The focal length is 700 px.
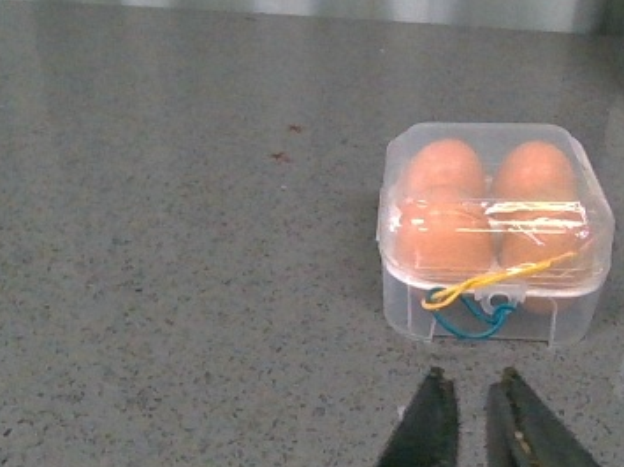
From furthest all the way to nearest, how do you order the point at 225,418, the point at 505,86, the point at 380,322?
the point at 505,86 > the point at 380,322 > the point at 225,418

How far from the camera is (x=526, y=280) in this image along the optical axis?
0.914 ft

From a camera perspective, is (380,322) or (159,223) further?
(159,223)

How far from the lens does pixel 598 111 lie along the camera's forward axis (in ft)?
1.708

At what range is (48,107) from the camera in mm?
535

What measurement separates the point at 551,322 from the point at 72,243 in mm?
241

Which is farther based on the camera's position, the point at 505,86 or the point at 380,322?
the point at 505,86

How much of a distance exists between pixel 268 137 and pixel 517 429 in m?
0.416

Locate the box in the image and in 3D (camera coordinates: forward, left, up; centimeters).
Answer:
[496, 234], at (28.1, -7.6, 0.0)

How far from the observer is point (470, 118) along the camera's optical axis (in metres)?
0.513

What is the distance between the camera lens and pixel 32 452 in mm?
259

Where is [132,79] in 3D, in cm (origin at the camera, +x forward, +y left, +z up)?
(58.7, 14.2, 12.3)

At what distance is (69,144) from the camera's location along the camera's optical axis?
48.0 cm

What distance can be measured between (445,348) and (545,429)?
220 mm

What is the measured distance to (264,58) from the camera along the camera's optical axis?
634 millimetres

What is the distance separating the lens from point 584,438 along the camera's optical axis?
0.824 feet

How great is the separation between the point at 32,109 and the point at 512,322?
0.393 m

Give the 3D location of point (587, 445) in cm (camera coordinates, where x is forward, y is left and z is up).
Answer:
(24.8, -10.2, -7.9)
